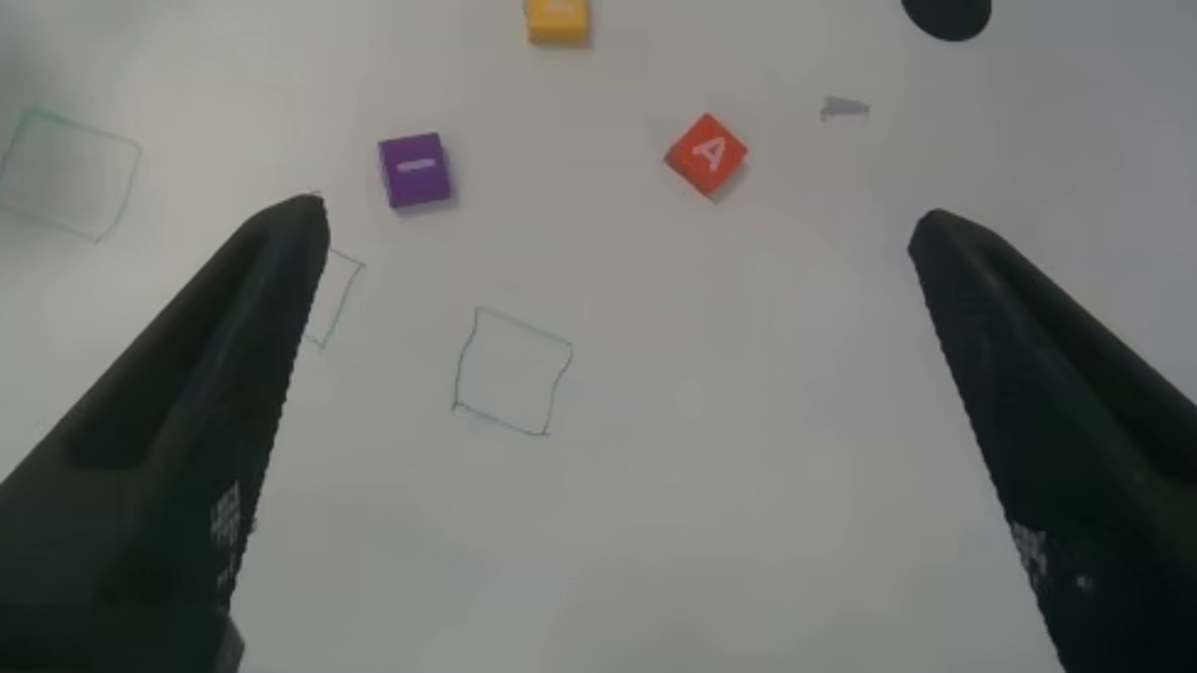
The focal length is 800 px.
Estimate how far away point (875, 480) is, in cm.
39.6
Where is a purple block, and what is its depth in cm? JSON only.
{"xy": [412, 160], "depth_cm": 38.1}
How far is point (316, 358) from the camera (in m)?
0.37
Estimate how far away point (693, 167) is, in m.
0.40
